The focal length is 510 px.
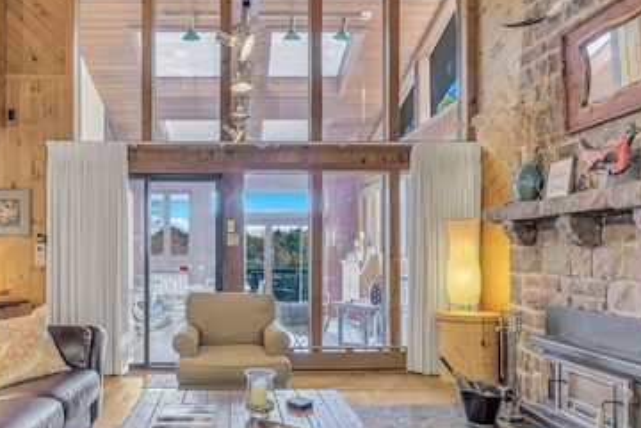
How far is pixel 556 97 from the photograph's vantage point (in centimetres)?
382

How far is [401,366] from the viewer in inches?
207

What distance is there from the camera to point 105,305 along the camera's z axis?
4.73 m

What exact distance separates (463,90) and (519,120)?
1500 mm

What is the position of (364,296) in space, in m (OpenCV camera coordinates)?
(0.42, 0.87, 5.42)

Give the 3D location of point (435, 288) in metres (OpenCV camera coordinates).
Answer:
(1.08, 0.74, 5.23)

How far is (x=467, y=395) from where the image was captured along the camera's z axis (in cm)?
370

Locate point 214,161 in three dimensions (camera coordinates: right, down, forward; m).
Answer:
(-1.08, -0.52, 5.12)

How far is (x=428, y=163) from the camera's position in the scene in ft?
17.4

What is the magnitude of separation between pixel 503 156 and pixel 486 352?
1652 mm

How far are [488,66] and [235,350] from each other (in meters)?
3.63

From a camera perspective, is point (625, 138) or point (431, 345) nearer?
point (625, 138)

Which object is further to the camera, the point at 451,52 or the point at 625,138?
the point at 451,52

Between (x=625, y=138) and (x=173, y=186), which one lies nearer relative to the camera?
(x=625, y=138)

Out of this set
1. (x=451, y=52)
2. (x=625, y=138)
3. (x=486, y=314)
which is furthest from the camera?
(x=451, y=52)

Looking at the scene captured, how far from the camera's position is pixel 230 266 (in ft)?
16.9

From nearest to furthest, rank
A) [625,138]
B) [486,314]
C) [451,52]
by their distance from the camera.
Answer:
1. [625,138]
2. [486,314]
3. [451,52]

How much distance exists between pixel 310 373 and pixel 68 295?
8.27 feet

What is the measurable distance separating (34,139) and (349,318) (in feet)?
12.2

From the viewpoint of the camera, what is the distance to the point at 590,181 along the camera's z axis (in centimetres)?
341

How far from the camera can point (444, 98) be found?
5761mm

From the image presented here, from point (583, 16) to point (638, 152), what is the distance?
0.98 m

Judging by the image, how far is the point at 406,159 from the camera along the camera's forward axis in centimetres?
542
